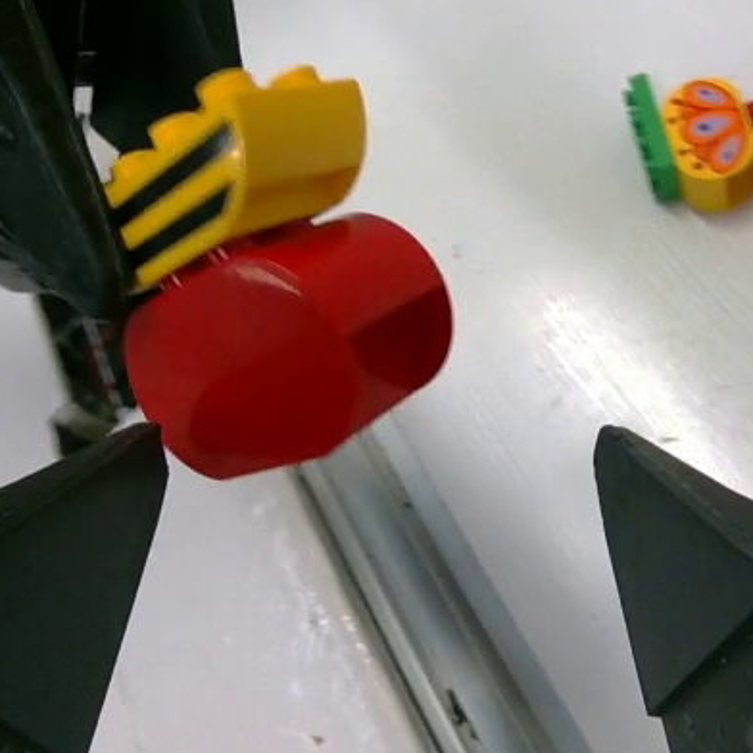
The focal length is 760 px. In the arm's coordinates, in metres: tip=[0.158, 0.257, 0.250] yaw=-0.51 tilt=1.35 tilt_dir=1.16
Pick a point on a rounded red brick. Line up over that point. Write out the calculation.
Rounded red brick: at (287, 344)
Spot straight below the gripper: (377, 442)
Error right in the image ≈ 0.000 m
Error up in the image ≈ 0.007 m
Image right, in the arm's axes = (cos(yaw), sin(yaw)) = (cos(-0.51), sin(-0.51)) = (0.873, -0.488)
Image up, in the arm's axes = (-sin(yaw), cos(yaw)) = (0.488, 0.873)
Move = error right × image right + error up × image up = 0.000 × (0.873, -0.488) + 0.007 × (0.488, 0.873) = (0.003, 0.006) m
Goal = tip + move = (0.158, 0.257) + (0.003, 0.006) = (0.161, 0.263) m
Distance to move = √(0.003² + 0.006²) = 0.007 m
Lined up already (within 0.02 m)? 0.007 < 0.02, so yes
